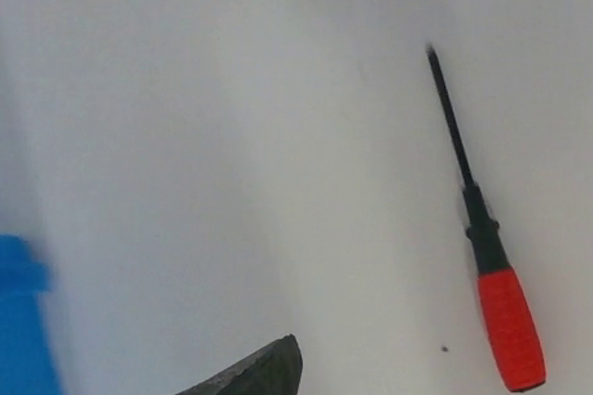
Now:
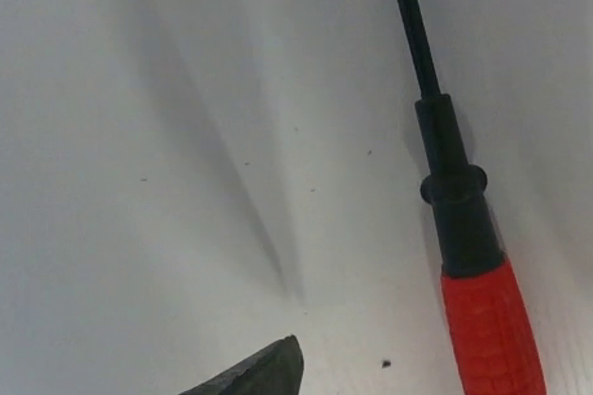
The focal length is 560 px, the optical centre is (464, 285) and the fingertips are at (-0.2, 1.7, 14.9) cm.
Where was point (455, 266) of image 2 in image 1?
[483, 269]
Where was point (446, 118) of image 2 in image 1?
[477, 195]
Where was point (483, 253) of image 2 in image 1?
[497, 261]
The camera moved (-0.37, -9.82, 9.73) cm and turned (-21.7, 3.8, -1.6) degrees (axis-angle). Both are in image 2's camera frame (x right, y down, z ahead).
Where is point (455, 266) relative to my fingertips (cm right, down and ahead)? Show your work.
Match in image 1: (483, 269)
Lens distortion: small
Without the rotation = (483, 269) rotated by (21.7, -3.8, 1.6) degrees = (449, 43)
Disparity in y = 43 - 266 = -223 px
Pixels from centre = 43 - 285 = -242 px
Depth = (focal length * move down - pixels from centre * move ahead) / disparity = (560 * (-9.82) - (-242) * 9.73) / (-223) = (-5499.2 - (-2354.66)) / (-223) = -3144.54 / (-223) = 14.1 cm
Right of the camera = (x - centre x) * depth / focal length = (455 - 464) * 14.1 / 560 = -0.2 cm
Down from the camera = (y - centre y) * depth / focal length = (266 - 285) * 14.1 / 560 = -0.5 cm
Offset = (right, down, depth) - fingertips = (-0.2, -0.5, 14.1) - (-0.2, 1.7, 14.9) = (0.0, -2.2, -0.8) cm
Between the fingers? no
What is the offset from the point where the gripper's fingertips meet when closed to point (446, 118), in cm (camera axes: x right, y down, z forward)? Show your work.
Match in image 1: (477, 195)
Lens distortion: small
Without the rotation = (477, 195) rotated by (21.7, -3.8, 1.6) degrees = (445, -49)
Disparity in y = -49 - 118 = -167 px
Pixels from centre = -49 - 285 = -334 px
Depth = (focal length * move down - pixels from centre * move ahead) / disparity = (560 * (-9.82) - (-334) * 9.73) / (-167) = (-5499.2 - (-3249.82)) / (-167) = -2249.38 / (-167) = 13.5 cm
Right of the camera = (x - centre x) * depth / focal length = (446 - 464) * 13.5 / 560 = -0.4 cm
Down from the camera = (y - centre y) * depth / focal length = (118 - 285) * 13.5 / 560 = -4.0 cm
Offset = (right, down, depth) - fingertips = (-0.4, -4.0, 13.5) - (-0.2, 1.7, 14.9) = (-0.2, -5.7, -1.4) cm
Between the fingers? no
